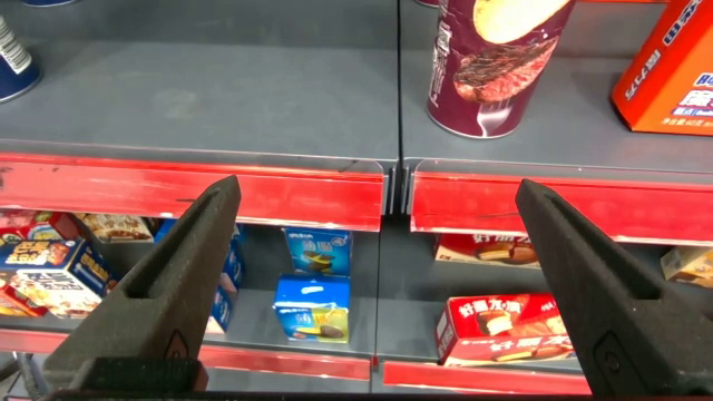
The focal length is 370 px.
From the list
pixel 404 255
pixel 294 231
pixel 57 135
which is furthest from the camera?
pixel 404 255

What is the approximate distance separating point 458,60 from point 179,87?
8.44 inches

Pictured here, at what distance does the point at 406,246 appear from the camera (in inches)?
25.94

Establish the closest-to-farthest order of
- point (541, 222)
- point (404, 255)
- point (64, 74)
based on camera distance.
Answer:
point (541, 222) < point (64, 74) < point (404, 255)

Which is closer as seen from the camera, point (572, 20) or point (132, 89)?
point (132, 89)

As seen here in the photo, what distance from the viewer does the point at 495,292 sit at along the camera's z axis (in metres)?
0.601

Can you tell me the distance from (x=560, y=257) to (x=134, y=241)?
0.720 metres

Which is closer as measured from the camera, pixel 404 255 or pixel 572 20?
pixel 572 20

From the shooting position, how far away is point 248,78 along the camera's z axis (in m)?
0.294

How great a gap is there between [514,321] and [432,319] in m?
0.140

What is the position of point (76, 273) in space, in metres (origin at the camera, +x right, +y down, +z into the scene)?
(-0.376, 0.100, 0.486)

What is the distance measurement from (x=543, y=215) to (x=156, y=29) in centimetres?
38.9

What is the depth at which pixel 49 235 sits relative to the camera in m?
0.580

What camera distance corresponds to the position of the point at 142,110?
0.270 meters

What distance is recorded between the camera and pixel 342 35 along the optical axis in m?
0.336

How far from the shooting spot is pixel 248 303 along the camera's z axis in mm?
589

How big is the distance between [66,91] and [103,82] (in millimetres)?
27

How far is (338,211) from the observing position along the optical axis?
0.241m

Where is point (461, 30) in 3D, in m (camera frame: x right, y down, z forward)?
(0.057, -0.091, 0.195)

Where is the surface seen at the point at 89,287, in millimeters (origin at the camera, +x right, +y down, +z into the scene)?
(-374, 124, 508)

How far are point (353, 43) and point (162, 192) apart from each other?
0.203m

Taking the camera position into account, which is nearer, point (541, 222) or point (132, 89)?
point (541, 222)

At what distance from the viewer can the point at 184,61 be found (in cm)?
31.4
